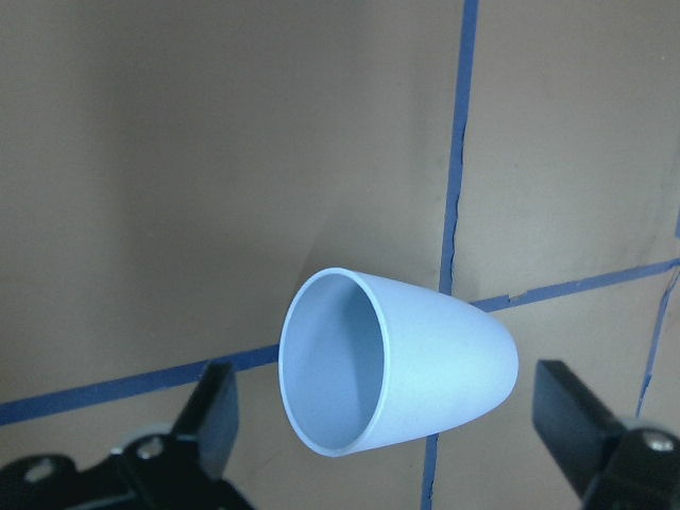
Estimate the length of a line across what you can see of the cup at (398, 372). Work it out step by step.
Real size ≈ 6.4 cm
Opposite edges: (377, 277), (413, 439)
Size in the image = √((413 - 377)² + (439 - 277)²) = 166 px
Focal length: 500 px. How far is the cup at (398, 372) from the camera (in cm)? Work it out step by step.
Depth = focal length × real size / size in the image = 500 × 6.4 / 166 = 19.3 cm
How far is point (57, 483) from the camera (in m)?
0.09
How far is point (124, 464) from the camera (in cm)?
9.5
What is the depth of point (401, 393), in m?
0.17
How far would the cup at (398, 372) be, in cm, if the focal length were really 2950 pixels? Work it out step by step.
Depth = focal length × real size / size in the image = 2950 × 6.4 / 166 = 113.7 cm
